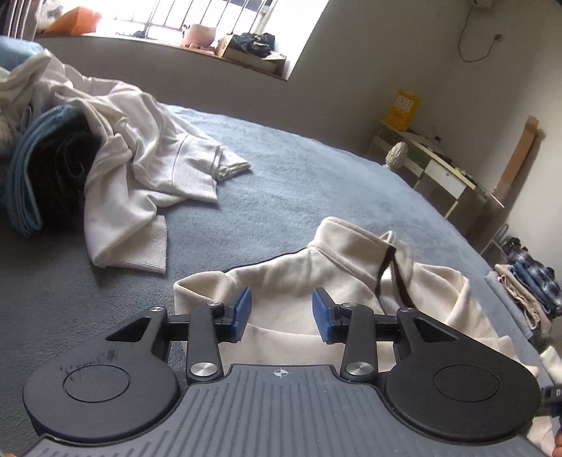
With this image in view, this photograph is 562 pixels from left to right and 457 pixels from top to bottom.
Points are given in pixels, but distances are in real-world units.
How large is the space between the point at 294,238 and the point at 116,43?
123.8 centimetres

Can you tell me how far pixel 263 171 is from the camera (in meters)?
0.452

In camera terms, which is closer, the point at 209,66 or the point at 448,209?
the point at 209,66

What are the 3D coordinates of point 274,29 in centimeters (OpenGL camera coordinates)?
(-5.4, 139.9, -142.7)

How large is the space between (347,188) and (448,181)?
1.056 m

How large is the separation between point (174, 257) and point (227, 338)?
0.138 m

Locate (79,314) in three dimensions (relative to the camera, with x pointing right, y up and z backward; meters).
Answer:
(-0.140, -0.057, -0.134)

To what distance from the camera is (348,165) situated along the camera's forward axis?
2.366 feet

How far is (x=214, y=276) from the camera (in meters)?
0.188

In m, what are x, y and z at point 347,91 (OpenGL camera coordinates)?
(0.392, 0.843, -1.394)

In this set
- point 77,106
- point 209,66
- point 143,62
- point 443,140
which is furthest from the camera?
point 443,140

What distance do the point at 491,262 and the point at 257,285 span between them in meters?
1.702

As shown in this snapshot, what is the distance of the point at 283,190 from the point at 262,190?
4.7 centimetres

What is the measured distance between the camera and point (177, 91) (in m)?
1.071

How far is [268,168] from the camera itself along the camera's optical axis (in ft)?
1.528

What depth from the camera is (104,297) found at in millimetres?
154

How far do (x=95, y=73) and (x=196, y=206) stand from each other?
45.78 inches

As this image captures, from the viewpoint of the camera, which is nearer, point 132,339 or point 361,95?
point 132,339

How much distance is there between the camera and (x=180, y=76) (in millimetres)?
1028

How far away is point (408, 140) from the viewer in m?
1.420

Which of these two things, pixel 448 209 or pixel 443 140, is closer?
pixel 448 209

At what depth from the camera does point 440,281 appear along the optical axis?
1.165 ft

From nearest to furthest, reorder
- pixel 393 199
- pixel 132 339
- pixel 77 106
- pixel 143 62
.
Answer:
pixel 132 339
pixel 77 106
pixel 393 199
pixel 143 62
